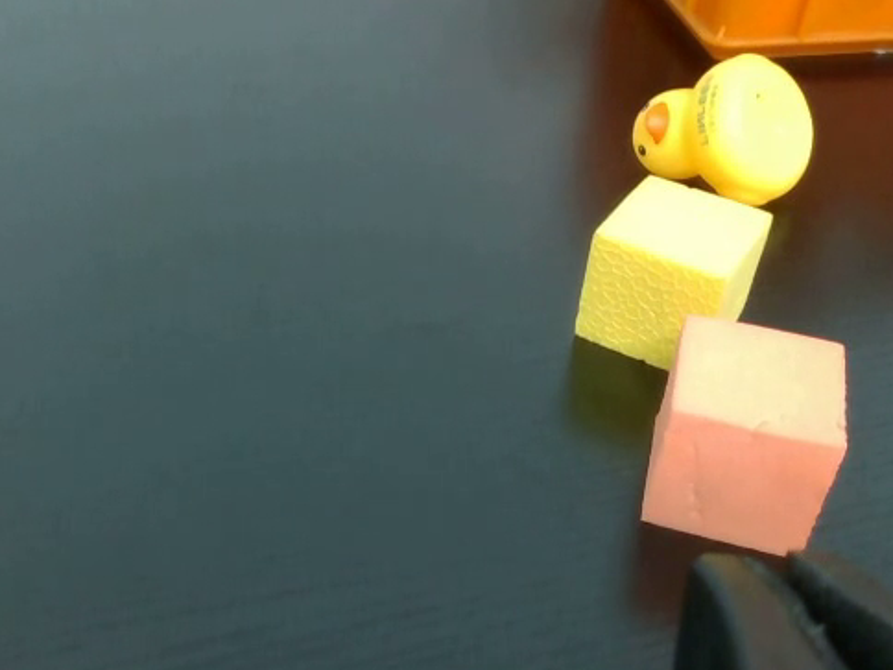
**Give me the width of the yellow cube at 672,266, please. Tell me briefly.**
Approximately 43mm.

**Q: distance between the yellow cube at 672,266 and the orange cube at 746,432? Tell me briefly.**
They're about 56mm apart.

**Checking: how far is the orange cube at 746,432 from my camera right now? Tell me briefly.**
The camera is 225mm from the orange cube at 746,432.

